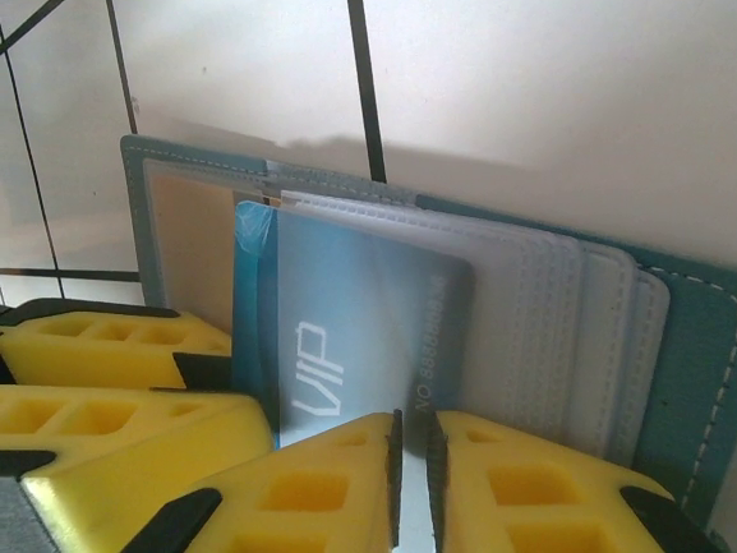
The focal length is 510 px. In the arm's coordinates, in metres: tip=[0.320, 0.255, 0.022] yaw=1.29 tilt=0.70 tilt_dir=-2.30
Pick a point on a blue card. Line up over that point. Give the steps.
Blue card: pixel (358, 336)
Where the gripper would land: (419, 437)
Gap right in the picture ≈ -0.013 m
Gap up in the picture ≈ 0.018 m
Picture right, in the arm's axes = (cos(yaw), sin(yaw)) = (cos(1.29), sin(1.29)) = (0.277, 0.961)
Picture up, in the arm's axes = (-sin(yaw), cos(yaw)) = (-0.961, 0.277)
Move = gap right · picture right + gap up · picture up = -0.013 · (0.277, 0.961) + 0.018 · (-0.961, 0.277) = (-0.021, -0.008) m
Goal = tip + move = (0.320, 0.255) + (-0.021, -0.008) = (0.299, 0.247) m
Distance to move = √((-0.021)² + (-0.008)²) = 0.022 m
Lined up to begin with (within 0.02 m)? 0.022 ≥ 0.02, so no
